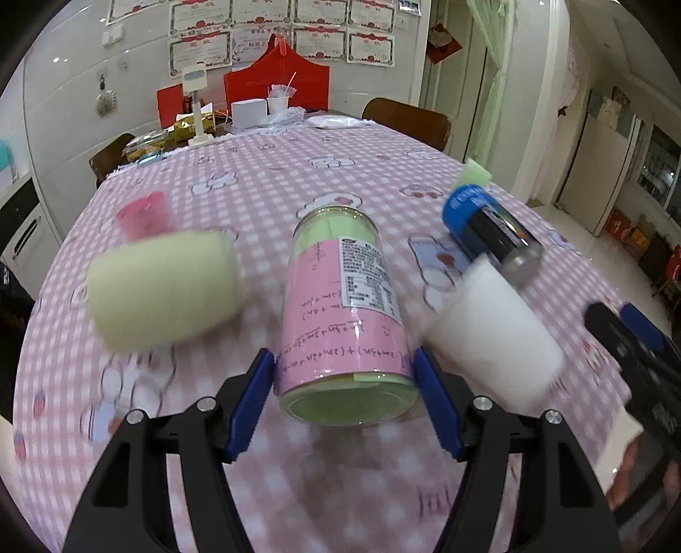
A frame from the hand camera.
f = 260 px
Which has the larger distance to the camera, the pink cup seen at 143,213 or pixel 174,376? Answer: Looks like the pink cup seen at 143,213.
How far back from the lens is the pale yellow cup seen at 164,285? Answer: Estimated at 0.129 m.
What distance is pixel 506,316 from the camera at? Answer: Close to 0.129 m.
